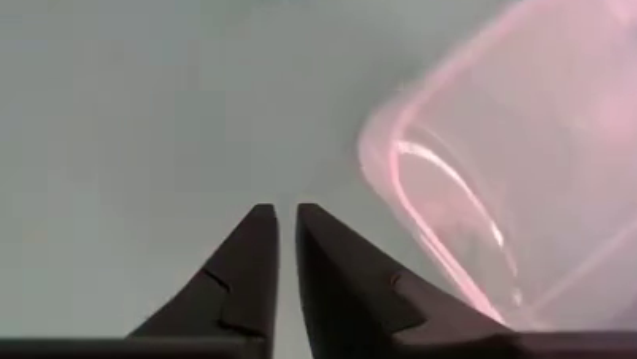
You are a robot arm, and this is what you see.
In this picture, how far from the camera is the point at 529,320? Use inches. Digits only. 10.4
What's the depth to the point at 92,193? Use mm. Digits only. 225
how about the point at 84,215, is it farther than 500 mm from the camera no
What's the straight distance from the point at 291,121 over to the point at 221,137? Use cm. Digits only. 3.3
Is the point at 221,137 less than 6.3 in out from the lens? no
